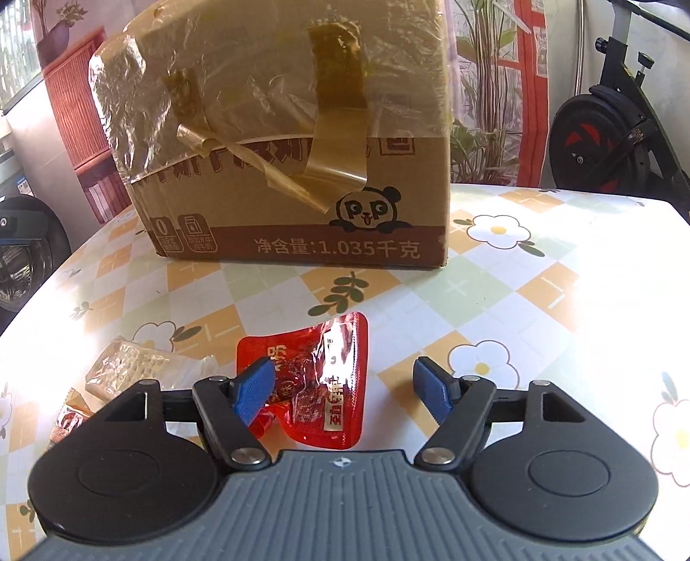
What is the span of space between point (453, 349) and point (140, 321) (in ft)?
0.81

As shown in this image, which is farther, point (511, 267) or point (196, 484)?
point (511, 267)

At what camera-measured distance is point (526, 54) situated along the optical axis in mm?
563

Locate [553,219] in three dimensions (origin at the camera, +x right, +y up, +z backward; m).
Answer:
(0.199, 0.060, -0.251)

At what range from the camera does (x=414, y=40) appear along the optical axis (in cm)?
12.9

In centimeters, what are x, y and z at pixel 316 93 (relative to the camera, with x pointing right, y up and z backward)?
(-1.5, 10.8, -16.0)

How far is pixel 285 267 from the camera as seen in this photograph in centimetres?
25.8

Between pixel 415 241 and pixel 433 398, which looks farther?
pixel 415 241

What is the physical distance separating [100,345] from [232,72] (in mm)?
245

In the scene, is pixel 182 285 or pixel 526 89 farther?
pixel 526 89

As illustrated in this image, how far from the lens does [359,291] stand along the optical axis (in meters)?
0.22

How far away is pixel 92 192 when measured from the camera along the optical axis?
1.892 ft

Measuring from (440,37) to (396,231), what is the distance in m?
0.13

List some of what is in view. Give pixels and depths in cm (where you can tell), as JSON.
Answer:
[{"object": "red snack packet", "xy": [324, 370], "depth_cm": 12.9}, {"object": "exercise bike", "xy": [612, 129]}, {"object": "checkered floral cloth", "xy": [496, 294], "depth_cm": 19.7}, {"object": "orange packet", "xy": [72, 415]}]

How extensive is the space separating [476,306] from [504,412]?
115mm

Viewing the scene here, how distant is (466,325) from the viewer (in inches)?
7.20

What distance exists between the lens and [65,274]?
35.3cm

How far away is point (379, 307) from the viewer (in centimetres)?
20.8
